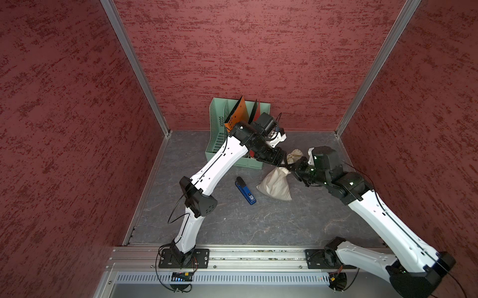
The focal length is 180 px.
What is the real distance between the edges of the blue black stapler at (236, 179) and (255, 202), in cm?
15.3
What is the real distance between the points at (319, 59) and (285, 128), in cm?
47.6
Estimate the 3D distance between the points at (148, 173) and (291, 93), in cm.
95.8
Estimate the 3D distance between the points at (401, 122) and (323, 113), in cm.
42.1
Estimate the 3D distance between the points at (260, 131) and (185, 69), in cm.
61.7
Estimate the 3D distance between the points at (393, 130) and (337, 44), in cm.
47.0
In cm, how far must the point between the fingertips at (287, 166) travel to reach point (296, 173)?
10.2
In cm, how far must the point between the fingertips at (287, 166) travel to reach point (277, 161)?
10.3
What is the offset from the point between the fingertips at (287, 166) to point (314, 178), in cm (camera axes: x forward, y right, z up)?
-14.8, 5.2, -2.4
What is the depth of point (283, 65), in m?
0.910
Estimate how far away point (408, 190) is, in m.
0.744
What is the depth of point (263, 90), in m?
1.019
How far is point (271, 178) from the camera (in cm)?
79.5
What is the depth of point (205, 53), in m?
0.865
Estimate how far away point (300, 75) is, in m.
0.953
